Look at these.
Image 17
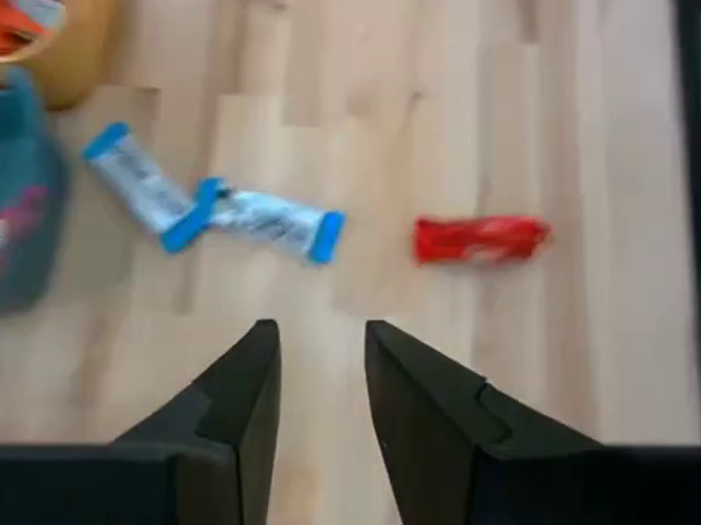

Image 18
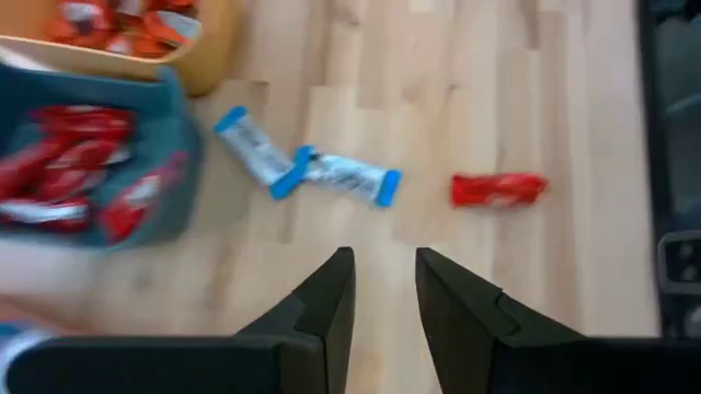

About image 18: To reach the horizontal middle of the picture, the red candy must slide left.
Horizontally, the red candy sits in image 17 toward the right.
